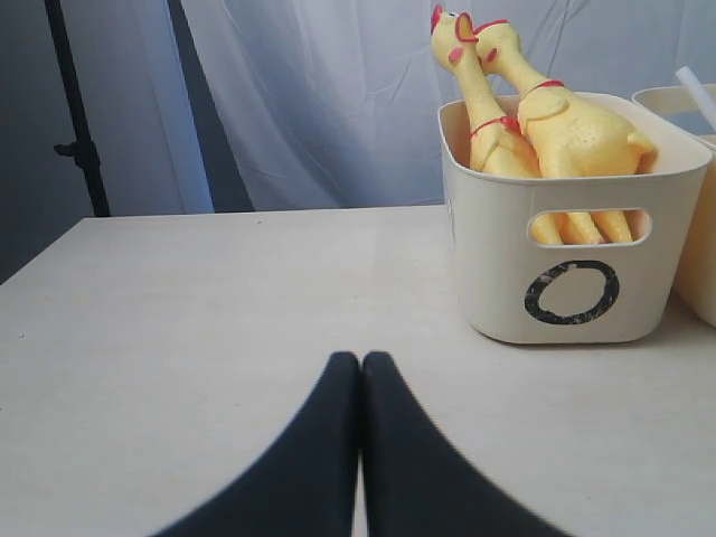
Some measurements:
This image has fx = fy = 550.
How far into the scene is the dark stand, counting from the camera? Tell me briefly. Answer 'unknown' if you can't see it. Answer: Around 30 in.
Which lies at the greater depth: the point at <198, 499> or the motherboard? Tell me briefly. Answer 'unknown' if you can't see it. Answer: unknown
